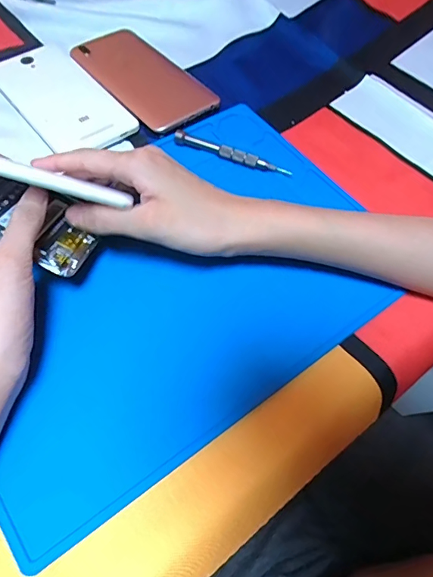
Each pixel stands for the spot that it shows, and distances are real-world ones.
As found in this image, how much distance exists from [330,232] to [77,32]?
0.368 metres

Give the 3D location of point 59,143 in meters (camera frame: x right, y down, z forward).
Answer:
(-0.132, -0.122, 0.376)

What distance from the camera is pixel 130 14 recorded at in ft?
1.580

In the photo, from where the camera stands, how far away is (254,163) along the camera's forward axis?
37.4 centimetres

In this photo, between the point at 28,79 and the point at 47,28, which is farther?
the point at 47,28

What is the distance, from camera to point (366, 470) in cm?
47.5

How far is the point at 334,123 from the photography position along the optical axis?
1.368 ft

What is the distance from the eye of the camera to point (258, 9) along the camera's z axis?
1.606 ft

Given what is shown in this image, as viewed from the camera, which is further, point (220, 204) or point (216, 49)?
point (216, 49)

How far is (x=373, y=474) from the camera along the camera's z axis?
472 millimetres

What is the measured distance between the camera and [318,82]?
1.441 feet

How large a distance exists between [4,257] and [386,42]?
50.8 centimetres

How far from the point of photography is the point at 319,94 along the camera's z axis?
43.3cm

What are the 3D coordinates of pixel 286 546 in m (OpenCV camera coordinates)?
(0.069, 0.255, 0.442)

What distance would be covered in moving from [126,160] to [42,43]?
0.273 m

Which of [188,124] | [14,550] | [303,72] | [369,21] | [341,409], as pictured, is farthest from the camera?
[369,21]

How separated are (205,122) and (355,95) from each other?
152 millimetres

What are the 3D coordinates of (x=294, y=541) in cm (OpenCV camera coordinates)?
(7.7, 25.2, 44.5)

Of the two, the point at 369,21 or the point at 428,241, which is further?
the point at 369,21

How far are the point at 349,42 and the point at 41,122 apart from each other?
0.390 meters

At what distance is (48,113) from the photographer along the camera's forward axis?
1.295 feet

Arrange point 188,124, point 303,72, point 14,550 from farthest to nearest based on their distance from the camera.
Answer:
point 303,72
point 188,124
point 14,550

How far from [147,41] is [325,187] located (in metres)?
0.249
